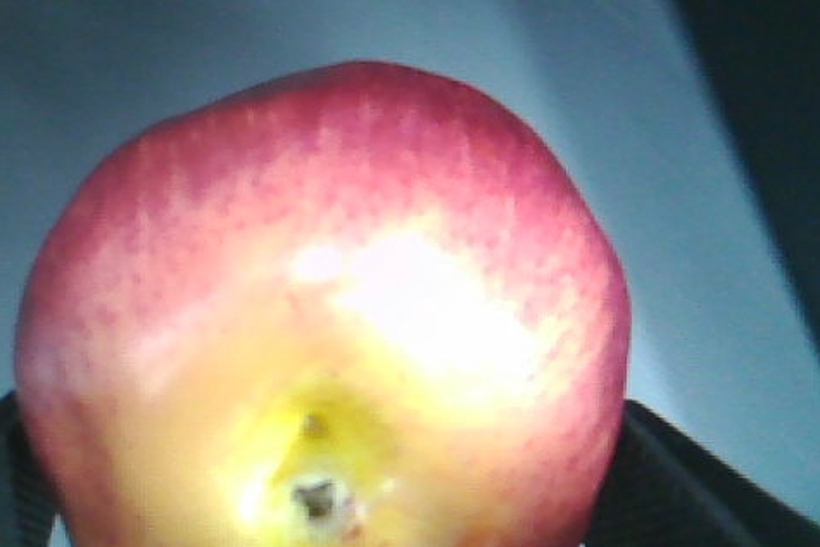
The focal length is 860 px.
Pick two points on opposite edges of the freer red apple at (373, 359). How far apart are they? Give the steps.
True size ≈ 6.9 cm
Endpoints: (54, 486), (617, 263)
Size in pixels = √((617 − 54)² + (486 − 263)²) = 606 px
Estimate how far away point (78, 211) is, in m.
0.097
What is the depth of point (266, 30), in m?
0.259
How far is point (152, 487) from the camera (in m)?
0.088
